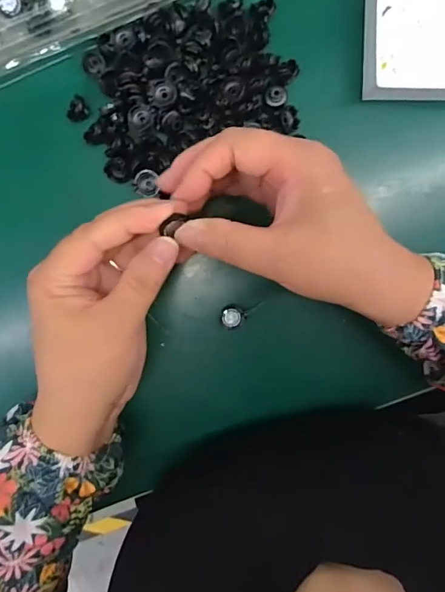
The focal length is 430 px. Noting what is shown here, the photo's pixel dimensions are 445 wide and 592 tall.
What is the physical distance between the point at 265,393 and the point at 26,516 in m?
0.169

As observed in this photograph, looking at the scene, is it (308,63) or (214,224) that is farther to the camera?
(308,63)

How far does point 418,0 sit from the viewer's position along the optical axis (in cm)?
26.9

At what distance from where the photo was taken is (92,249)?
20.7 cm

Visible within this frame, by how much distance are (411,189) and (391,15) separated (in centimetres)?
10.7

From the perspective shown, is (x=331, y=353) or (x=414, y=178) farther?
(x=331, y=353)

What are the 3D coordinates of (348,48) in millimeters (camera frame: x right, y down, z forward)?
(80, -157, 275)

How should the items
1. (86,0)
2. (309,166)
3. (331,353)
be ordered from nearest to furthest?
(309,166)
(86,0)
(331,353)

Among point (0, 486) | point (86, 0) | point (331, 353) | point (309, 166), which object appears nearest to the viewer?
point (309, 166)

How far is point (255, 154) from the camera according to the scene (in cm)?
20.0

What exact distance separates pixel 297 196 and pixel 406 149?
0.451 feet

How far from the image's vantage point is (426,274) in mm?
221

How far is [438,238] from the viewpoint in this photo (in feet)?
0.952

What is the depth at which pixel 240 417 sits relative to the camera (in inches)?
12.47

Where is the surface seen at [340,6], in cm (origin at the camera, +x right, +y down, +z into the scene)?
(7.4, -18.2, 27.2)

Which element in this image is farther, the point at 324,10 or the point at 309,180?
the point at 324,10

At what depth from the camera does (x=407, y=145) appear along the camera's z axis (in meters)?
0.289

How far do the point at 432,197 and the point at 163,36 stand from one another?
200 mm

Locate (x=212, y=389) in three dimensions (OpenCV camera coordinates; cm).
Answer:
(-0.7, 6.8, 31.3)

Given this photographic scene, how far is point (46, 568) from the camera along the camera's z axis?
0.256 m

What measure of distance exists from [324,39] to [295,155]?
13.2 cm

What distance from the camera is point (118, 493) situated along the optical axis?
29.0cm

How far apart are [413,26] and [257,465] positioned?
1.008 feet
